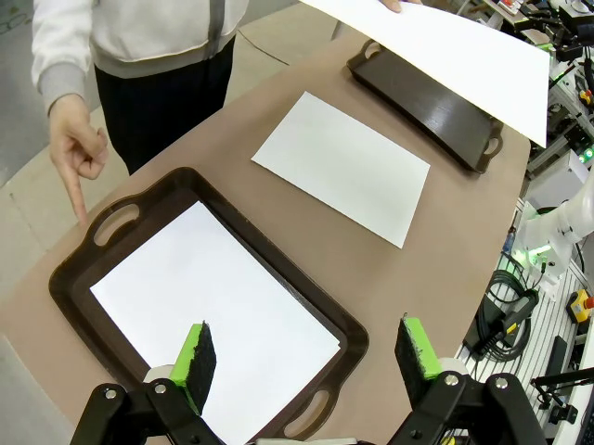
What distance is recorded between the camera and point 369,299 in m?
0.51

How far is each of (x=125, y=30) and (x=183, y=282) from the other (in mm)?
401

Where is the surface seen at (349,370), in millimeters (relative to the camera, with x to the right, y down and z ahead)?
(66, 189, 440)

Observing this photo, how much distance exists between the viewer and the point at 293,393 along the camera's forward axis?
0.43 m

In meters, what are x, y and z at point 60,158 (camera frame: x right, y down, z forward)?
(-0.306, -0.097, 0.339)

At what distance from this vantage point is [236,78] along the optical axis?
1.83m

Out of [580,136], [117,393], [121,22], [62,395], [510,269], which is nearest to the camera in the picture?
[117,393]

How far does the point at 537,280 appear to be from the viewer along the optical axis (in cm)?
80.9

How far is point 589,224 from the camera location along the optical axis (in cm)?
63.8

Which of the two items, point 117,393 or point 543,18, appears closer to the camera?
point 117,393

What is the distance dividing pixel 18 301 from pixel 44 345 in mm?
82

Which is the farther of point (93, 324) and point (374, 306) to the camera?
point (374, 306)

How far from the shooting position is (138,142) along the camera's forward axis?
2.115 ft

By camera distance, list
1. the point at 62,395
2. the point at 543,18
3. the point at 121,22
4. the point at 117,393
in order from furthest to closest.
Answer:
the point at 543,18 → the point at 121,22 → the point at 62,395 → the point at 117,393

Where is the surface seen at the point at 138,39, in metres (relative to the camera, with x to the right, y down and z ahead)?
(-0.260, -0.312, 0.422)

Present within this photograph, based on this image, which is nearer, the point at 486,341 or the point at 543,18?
the point at 543,18

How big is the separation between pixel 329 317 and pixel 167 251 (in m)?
0.26

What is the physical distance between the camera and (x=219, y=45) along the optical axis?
543mm

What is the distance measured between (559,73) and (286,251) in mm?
2347

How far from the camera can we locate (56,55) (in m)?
0.30

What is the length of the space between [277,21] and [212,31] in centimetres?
210.3

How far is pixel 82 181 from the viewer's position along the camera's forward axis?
1402 mm

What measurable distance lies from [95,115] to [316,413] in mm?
1889
